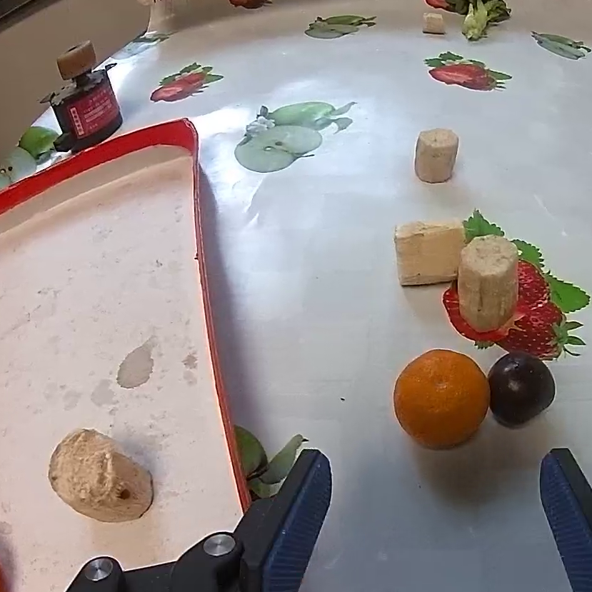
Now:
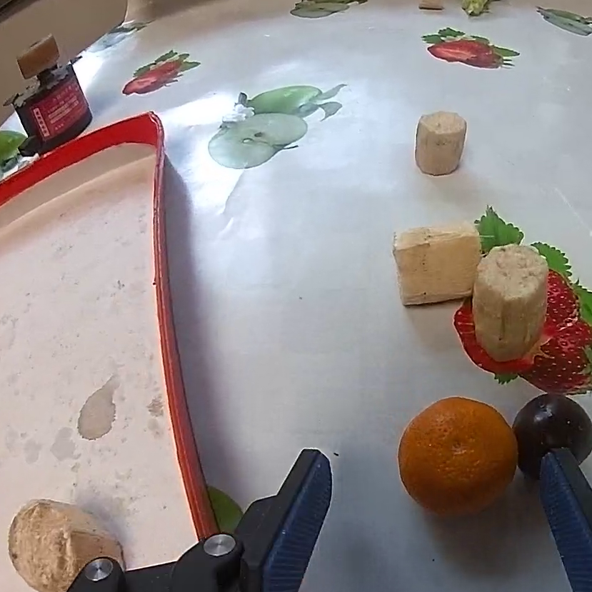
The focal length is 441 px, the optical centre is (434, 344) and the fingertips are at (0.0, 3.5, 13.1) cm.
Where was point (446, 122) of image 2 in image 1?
[441, 137]
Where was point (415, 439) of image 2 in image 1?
[407, 377]
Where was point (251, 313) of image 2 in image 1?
[274, 289]
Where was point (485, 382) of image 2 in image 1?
[467, 347]
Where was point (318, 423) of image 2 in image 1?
[330, 375]
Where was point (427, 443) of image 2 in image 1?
[416, 379]
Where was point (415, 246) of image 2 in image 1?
[412, 236]
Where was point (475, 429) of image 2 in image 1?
[454, 369]
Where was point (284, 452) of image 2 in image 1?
[300, 396]
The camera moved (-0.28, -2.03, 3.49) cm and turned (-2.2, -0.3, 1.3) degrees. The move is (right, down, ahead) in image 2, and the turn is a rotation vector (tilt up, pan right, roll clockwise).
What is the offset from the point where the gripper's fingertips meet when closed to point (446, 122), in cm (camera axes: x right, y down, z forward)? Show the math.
Same point in image 1: (441, 137)
Lens distortion: too large to triangulate
Estimated depth: about 19.4 cm
Right of the camera: about 0.6 cm
Down from the camera: about -10.7 cm
From the fingertips = (right, down, depth) - fingertips = (0.6, -10.7, 19.4) - (0.0, 3.5, 13.1) = (0.6, -14.2, 6.3) cm
Between the fingers? no
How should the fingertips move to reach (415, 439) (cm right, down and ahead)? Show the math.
Same point in image 1: (407, 377)
Lens distortion: small
Corrected for the turn = (407, 377) rotated by (2.2, 0.3, -1.3) degrees = (410, 361)
Shift in y = 361 - 439 = -78 px
Pixels from centre = 361 - 344 = 17 px
Depth = (focal length * move down - pixels from centre * move ahead) / shift = (441 * (-2.03) - 17 * 3.49) / (-78) = (-895.23 - 59.33) / (-78) = -954.56 / (-78) = 12.2 cm
Right of the camera = (x - centre x) * depth / focal length = (415 - 434) * 12.2 / 441 = -0.5 cm
Down from the camera = (y - centre y) * depth / focal length = (439 - 344) * 12.2 / 441 = 2.6 cm
From the fingertips = (right, down, depth) - fingertips = (-0.5, 2.6, 12.2) - (0.0, 3.5, 13.1) = (-0.5, -0.9, -0.9) cm
Between the fingers? yes
